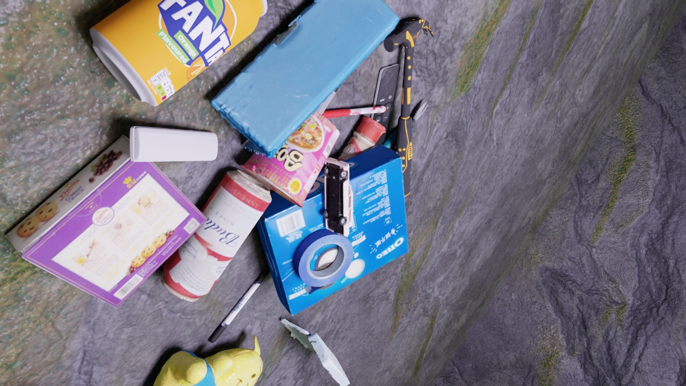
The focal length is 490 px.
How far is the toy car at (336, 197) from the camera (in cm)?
68.7
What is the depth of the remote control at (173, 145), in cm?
51.6
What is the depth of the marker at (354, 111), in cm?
74.5
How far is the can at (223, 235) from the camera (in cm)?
62.7
